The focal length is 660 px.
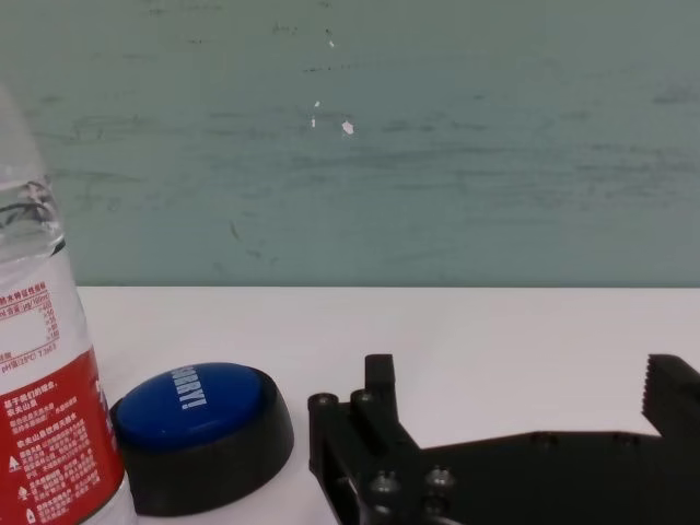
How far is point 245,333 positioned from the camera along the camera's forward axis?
0.457 meters

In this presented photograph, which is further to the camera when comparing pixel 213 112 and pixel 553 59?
pixel 213 112

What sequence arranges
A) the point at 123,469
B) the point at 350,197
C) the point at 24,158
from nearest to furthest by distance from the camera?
the point at 24,158
the point at 123,469
the point at 350,197

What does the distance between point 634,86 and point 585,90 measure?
0.095 feet

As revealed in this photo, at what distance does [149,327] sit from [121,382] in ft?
0.278

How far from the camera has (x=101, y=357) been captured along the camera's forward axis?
445 millimetres

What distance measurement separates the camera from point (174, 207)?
0.543 meters

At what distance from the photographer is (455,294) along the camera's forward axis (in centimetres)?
48.2

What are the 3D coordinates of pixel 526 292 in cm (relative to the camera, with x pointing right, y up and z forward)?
(11.9, -1.5, 47.3)

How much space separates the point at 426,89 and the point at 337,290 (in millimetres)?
165

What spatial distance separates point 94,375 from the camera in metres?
0.231

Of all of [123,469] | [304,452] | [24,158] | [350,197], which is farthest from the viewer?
[350,197]

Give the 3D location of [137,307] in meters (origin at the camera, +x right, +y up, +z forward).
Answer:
(-0.176, -0.029, 0.527)

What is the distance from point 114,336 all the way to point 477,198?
0.910ft

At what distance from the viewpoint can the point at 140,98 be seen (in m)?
0.517

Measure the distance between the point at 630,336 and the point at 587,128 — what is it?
0.454 ft

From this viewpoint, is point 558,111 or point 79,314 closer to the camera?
point 79,314

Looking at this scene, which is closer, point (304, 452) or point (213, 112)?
point (304, 452)

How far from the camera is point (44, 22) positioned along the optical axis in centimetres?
51.6

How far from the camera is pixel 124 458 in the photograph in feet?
0.913

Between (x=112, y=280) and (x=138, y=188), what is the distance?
94mm

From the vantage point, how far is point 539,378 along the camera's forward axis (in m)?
0.359

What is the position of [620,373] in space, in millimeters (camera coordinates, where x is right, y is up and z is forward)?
(139, -54, 355)
